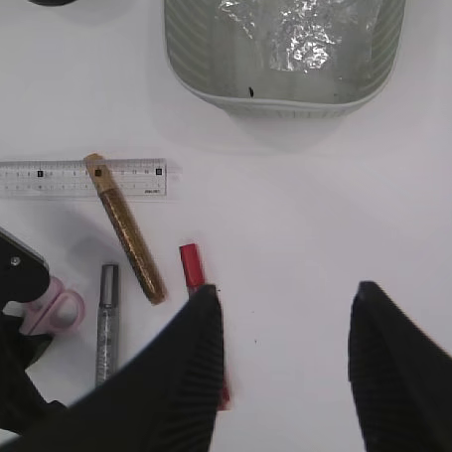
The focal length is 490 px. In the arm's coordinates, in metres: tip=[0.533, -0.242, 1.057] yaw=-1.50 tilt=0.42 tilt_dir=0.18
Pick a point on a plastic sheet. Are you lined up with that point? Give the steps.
Plastic sheet: pixel (291, 20)
Going straight down, the gripper lands at: (293, 222)
Error right in the image ≈ -0.001 m
Error up in the image ≈ 0.161 m
Image right, in the arm's axes = (cos(yaw), sin(yaw)) = (cos(-1.50), sin(-1.50)) = (0.071, -0.997)
Image up, in the arm's axes = (-sin(yaw), cos(yaw)) = (0.997, 0.071)
Move = error right × image right + error up × image up = -0.001 × (0.071, -0.997) + 0.161 × (0.997, 0.071) = (0.160, 0.012) m
Target = tip + move = (0.533, -0.242) + (0.160, 0.012) = (0.693, -0.230) m
Length of the move = √(0.160² + 0.012²) = 0.160 m
Lined up (within 0.02 m)? 0.160 ≥ 0.02, so no
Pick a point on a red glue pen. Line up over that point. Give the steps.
Red glue pen: pixel (192, 265)
Going straight down, the gripper lands at: (293, 222)
Error right in the image ≈ -0.078 m
Error up in the image ≈ -0.033 m
Image right, in the arm's axes = (cos(yaw), sin(yaw)) = (cos(-1.50), sin(-1.50)) = (0.071, -0.997)
Image up, in the arm's axes = (-sin(yaw), cos(yaw)) = (0.997, 0.071)
Move = error right × image right + error up × image up = -0.078 × (0.071, -0.997) + (-0.033) × (0.997, 0.071) = (-0.038, 0.075) m
Target = tip + move = (0.533, -0.242) + (-0.038, 0.075) = (0.495, -0.167) m
Length of the move = √((-0.038)² + 0.075²) = 0.084 m
Lined up before the move (within 0.02 m)? 0.084 ≥ 0.02, so no
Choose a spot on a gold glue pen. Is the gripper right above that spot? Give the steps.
Gold glue pen: pixel (128, 229)
Going straight down, the gripper lands at: (293, 222)
Error right in the image ≈ -0.129 m
Error up in the image ≈ -0.005 m
Image right, in the arm's axes = (cos(yaw), sin(yaw)) = (cos(-1.50), sin(-1.50)) = (0.071, -0.997)
Image up, in the arm's axes = (-sin(yaw), cos(yaw)) = (0.997, 0.071)
Move = error right × image right + error up × image up = -0.129 × (0.071, -0.997) + (-0.005) × (0.997, 0.071) = (-0.014, 0.128) m
Target = tip + move = (0.533, -0.242) + (-0.014, 0.128) = (0.519, -0.114) m
Length of the move = √((-0.014)² + 0.128²) = 0.129 m
Lined up (within 0.02 m)? 0.129 ≥ 0.02, so no
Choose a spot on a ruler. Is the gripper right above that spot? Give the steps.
Ruler: pixel (68, 177)
Going straight down, the gripper lands at: (293, 222)
Error right in the image ≈ -0.183 m
Error up in the image ≈ 0.037 m
Image right, in the arm's axes = (cos(yaw), sin(yaw)) = (cos(-1.50), sin(-1.50)) = (0.071, -0.997)
Image up, in the arm's axes = (-sin(yaw), cos(yaw)) = (0.997, 0.071)
Move = error right × image right + error up × image up = -0.183 × (0.071, -0.997) + 0.037 × (0.997, 0.071) = (0.024, 0.185) m
Target = tip + move = (0.533, -0.242) + (0.024, 0.185) = (0.557, -0.057) m
Length of the move = √(0.024² + 0.185²) = 0.187 m
Lined up (within 0.02 m)? 0.187 ≥ 0.02, so no
